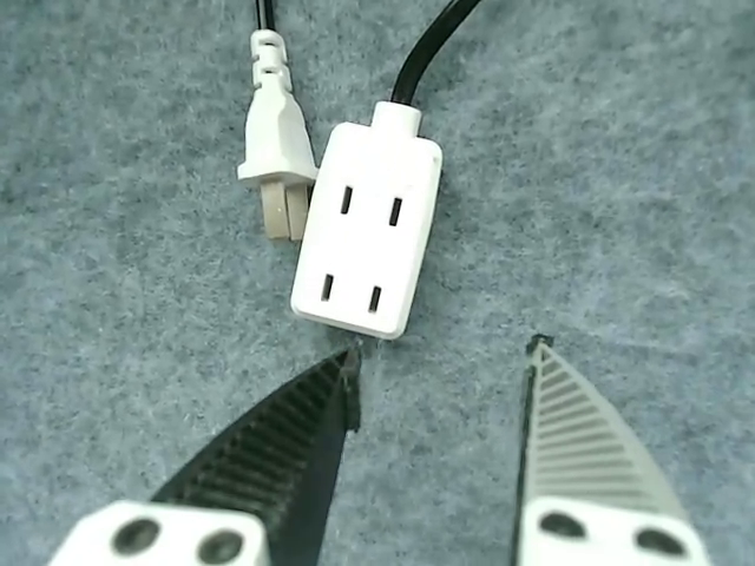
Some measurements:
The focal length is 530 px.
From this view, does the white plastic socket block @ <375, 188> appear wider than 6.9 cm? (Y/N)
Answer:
N
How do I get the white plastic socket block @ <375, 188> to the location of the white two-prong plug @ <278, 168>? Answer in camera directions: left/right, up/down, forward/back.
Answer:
2.3 cm left, 0.5 cm up, 0.0 cm forward
